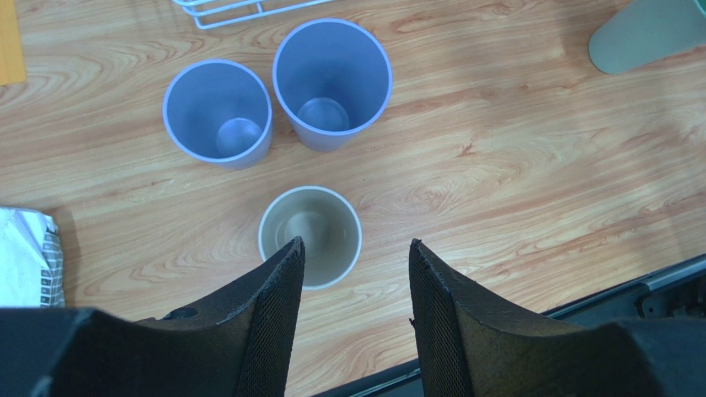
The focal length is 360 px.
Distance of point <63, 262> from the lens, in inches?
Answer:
13.3 inches or so.
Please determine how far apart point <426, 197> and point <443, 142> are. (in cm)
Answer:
Somewhere around 6.6 centimeters.
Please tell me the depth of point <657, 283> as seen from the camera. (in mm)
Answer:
I'd estimate 436 millimeters.
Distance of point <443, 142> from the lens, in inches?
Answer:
I'd estimate 16.0 inches.
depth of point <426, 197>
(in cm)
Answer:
Point <426, 197> sits about 39.9 centimeters away.
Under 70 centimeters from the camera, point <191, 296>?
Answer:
yes
